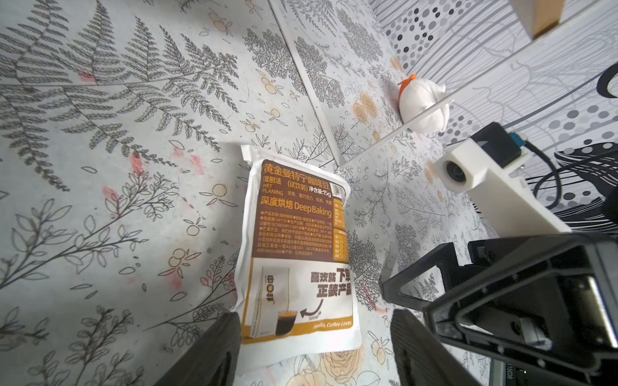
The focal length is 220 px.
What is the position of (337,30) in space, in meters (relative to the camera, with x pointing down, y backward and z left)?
(-0.240, -0.350, -0.046)

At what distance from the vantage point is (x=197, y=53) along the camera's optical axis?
0.534ft

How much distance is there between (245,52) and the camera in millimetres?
196

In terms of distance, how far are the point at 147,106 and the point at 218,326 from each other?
0.386ft

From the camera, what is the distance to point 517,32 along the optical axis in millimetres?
445

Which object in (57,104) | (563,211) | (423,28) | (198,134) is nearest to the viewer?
(57,104)

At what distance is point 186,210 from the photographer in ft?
0.399

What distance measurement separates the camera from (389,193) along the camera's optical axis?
0.276 meters

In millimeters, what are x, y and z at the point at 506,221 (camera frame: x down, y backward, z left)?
(19, -155, -140)

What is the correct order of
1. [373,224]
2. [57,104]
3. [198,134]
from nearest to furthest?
[57,104]
[198,134]
[373,224]

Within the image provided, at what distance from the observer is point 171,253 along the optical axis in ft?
0.362

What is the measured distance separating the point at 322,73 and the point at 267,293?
0.812ft

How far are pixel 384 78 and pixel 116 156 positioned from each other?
1.413ft

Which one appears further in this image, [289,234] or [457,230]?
[457,230]

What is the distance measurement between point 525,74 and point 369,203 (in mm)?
501

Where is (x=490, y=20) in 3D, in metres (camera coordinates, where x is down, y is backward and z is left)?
(-0.343, -0.466, -0.386)

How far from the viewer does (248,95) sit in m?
0.181

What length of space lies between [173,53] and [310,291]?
0.168 m

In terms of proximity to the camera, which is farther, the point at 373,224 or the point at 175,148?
the point at 373,224

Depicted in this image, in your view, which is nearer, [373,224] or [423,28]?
[373,224]

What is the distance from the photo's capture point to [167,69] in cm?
14.4

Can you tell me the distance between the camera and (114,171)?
0.108 m

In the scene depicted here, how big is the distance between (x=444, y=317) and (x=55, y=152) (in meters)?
0.201
